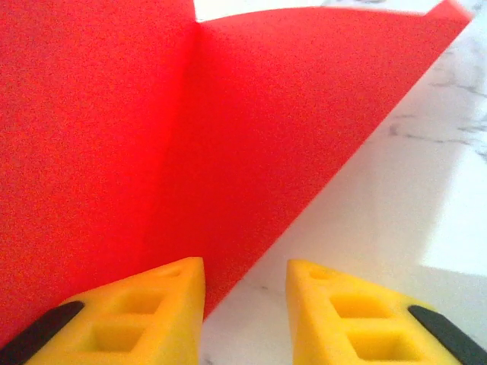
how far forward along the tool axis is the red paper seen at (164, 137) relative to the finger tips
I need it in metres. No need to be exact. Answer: 0.03 m.
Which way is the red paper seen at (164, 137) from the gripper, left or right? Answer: Left.
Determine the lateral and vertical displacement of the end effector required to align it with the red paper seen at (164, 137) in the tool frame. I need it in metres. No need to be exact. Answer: Left 0.03 m and up 0.03 m.
